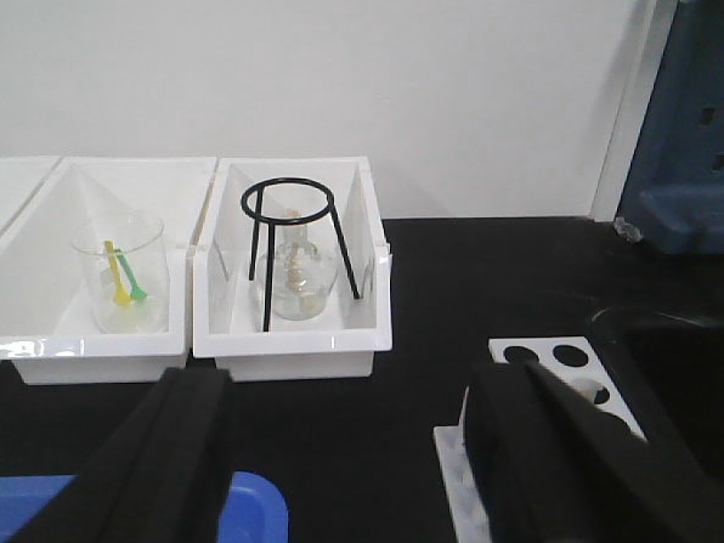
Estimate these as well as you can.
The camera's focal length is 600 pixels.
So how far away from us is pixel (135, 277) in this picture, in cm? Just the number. 53
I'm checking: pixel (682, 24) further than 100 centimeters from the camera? No.
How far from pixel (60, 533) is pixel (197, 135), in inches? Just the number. 25
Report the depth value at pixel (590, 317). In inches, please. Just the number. 24
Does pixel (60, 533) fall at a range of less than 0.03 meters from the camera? No.
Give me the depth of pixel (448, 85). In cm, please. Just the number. 65
